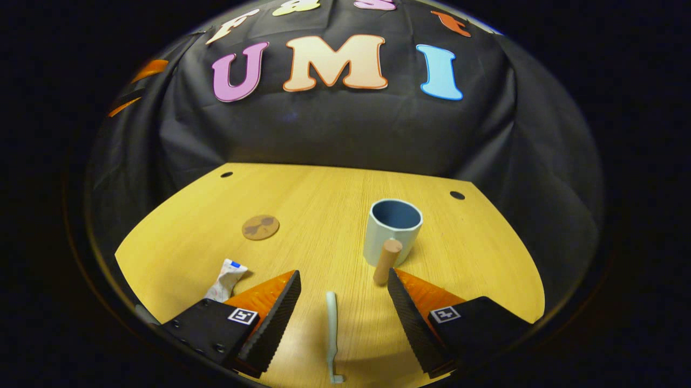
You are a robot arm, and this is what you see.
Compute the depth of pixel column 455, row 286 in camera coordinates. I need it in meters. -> About 0.200 meters from the camera.
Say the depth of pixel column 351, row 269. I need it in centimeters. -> It's about 24.8 centimeters away.
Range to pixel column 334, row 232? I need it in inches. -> The camera is 12.9 inches from pixel column 334, row 232.
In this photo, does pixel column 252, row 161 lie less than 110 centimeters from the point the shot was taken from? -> yes
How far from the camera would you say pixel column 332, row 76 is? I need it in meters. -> Looks like 0.438 meters.
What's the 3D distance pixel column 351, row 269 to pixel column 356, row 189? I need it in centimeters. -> Roughly 29.0 centimeters.
